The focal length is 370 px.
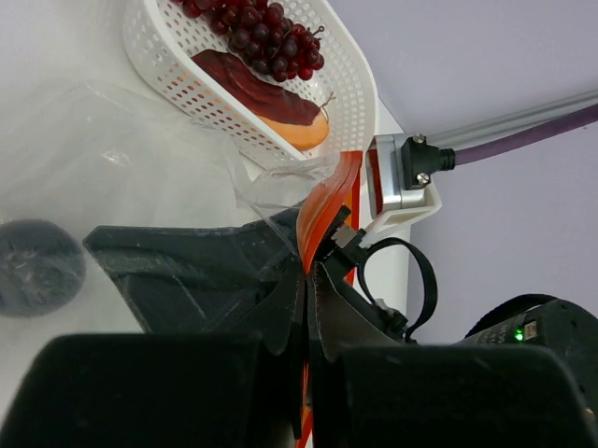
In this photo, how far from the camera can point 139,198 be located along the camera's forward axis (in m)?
0.328

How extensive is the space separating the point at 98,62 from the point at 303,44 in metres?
0.234

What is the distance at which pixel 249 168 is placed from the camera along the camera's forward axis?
0.435 metres

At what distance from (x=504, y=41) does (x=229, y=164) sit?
54.6cm

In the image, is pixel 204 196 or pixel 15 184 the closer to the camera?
pixel 15 184

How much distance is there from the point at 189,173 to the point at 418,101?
0.595 meters

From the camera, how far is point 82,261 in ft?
0.934

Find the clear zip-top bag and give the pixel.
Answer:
[140,159]

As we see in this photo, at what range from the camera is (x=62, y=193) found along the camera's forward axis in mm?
280

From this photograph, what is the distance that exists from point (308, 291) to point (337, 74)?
0.512 m

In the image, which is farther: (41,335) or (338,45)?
(338,45)

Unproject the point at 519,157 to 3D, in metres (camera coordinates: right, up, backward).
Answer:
(0.452, 0.141, -0.756)

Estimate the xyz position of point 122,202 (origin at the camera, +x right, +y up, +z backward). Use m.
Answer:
(-0.157, 0.020, -0.315)

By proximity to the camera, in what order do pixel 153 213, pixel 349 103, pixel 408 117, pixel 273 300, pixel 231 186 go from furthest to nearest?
pixel 408 117, pixel 349 103, pixel 231 186, pixel 153 213, pixel 273 300

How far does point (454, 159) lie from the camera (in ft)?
0.592

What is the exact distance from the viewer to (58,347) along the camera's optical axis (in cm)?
3.4

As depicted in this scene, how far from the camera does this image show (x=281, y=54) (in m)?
0.436

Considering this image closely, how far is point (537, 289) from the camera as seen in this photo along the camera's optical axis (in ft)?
2.101
